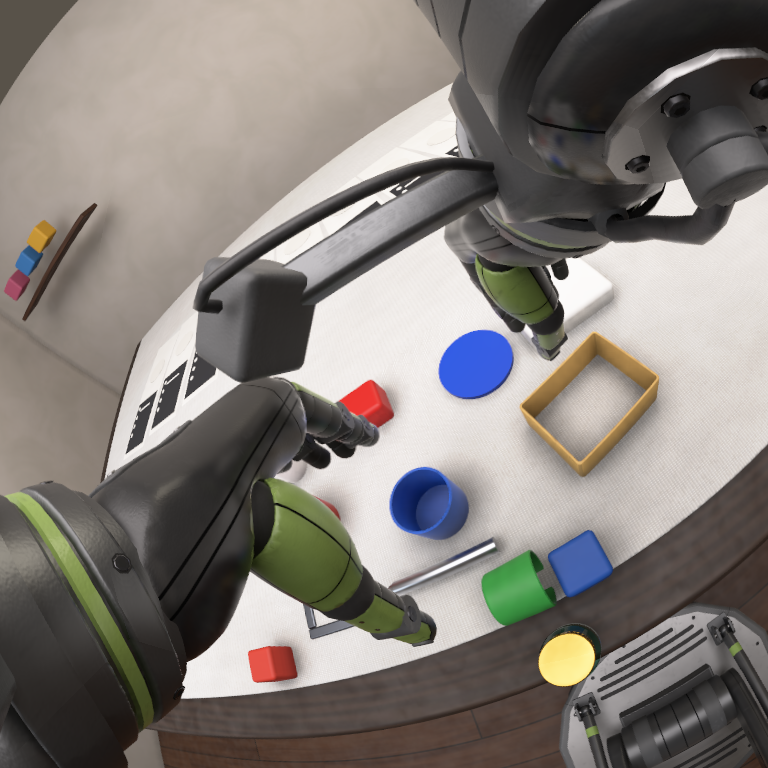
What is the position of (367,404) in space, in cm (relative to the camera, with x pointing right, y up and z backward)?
(-2.3, -2.9, -53.1)

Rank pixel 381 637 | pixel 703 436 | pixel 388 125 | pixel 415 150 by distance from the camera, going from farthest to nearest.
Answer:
1. pixel 388 125
2. pixel 415 150
3. pixel 703 436
4. pixel 381 637

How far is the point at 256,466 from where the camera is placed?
0.096m

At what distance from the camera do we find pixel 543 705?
2.313 feet

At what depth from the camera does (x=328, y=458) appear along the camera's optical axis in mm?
224

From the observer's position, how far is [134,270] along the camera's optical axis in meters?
2.068

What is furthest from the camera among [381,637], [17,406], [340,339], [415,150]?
[17,406]

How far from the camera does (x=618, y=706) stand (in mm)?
466

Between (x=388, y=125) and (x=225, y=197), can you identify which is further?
(x=225, y=197)

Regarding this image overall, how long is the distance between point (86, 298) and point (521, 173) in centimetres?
297.1

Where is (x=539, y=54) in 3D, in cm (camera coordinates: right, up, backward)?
(1.8, 3.9, -3.0)

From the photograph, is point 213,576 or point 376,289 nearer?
point 213,576

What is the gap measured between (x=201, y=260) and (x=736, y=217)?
2605mm

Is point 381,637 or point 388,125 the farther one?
point 388,125

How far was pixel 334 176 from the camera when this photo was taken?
130.1 centimetres

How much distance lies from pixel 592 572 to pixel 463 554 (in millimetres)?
146

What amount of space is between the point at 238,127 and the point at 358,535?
2222 mm

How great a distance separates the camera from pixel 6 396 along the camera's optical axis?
1637 millimetres

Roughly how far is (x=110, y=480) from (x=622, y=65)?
115 millimetres

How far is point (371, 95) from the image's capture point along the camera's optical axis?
5.807ft

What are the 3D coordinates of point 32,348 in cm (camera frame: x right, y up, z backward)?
(-270.8, 27.3, -199.6)

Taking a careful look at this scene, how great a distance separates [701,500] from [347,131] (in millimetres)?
2368

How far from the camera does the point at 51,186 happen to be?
1453 millimetres
